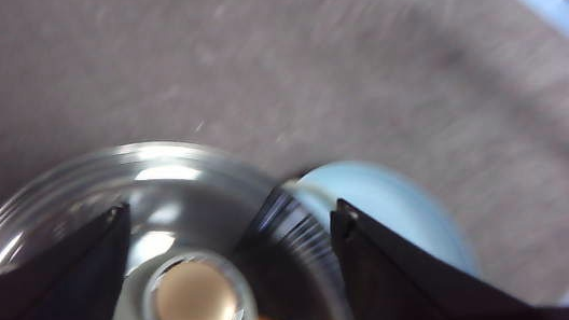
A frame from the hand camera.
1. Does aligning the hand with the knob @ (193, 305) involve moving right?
No.
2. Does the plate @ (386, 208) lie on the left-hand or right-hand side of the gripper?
right
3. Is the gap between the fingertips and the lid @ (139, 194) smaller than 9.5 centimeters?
No.
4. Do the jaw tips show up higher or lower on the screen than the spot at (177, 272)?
Higher.
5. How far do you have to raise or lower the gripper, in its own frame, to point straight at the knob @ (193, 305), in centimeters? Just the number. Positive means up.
-8.6
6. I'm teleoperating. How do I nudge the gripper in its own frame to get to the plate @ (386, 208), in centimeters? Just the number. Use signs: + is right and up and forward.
[16.2, -19.7, 33.4]
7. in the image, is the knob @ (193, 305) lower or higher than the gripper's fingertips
Lower.
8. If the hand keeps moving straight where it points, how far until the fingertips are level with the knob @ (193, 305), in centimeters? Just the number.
6.4
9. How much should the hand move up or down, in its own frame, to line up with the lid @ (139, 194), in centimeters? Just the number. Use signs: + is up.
-10.4
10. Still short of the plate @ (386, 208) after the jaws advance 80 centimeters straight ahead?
No.
